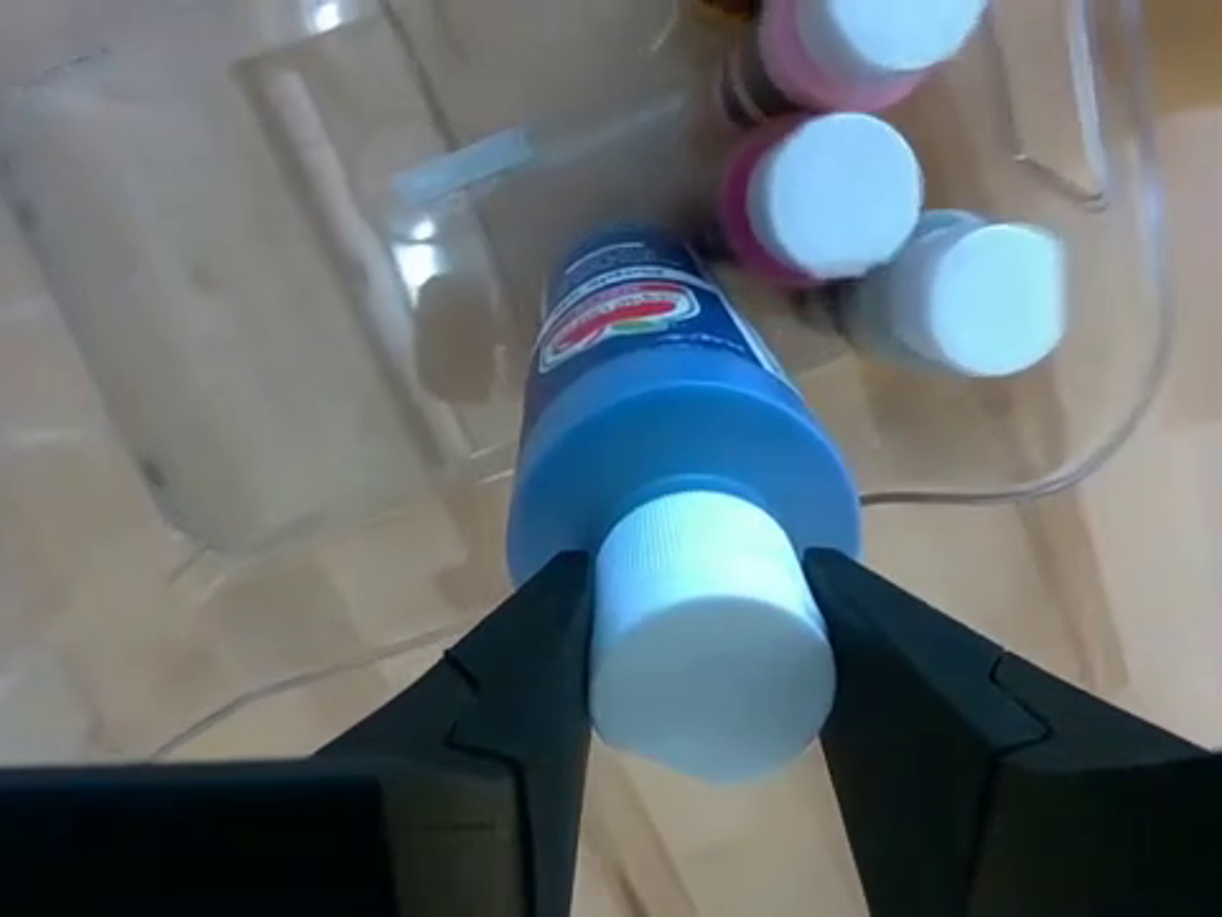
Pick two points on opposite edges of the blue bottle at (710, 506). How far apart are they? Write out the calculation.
Physical span ≈ 4.7 cm
Opposite edges: (516, 482), (860, 526)
Span in the image = √((860 − 516)² + (526 − 482)²) = 347 px
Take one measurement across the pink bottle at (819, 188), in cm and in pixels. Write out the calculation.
Physical span ≈ 2.7 cm
Opposite edges: (812, 118), (829, 280)
Span in the image = √((829 − 812)² + (280 − 118)²) = 163 px
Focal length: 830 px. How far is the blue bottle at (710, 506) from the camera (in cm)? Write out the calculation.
Depth = focal length × physical span / span in the image = 830 × 4.7 / 347 = 11.2 cm
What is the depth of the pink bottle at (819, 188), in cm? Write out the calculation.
Depth = focal length × physical span / span in the image = 830 × 2.7 / 163 = 13.7 cm
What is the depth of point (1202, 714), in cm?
29.1
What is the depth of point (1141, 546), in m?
0.273
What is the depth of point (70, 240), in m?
0.229
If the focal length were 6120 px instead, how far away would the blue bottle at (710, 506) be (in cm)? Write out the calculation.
Depth = focal length × physical span / span in the image = 6120 × 4.7 / 347 = 82.9 cm
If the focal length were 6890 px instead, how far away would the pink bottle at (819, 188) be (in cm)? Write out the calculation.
Depth = focal length × physical span / span in the image = 6890 × 2.7 / 163 = 114.1 cm
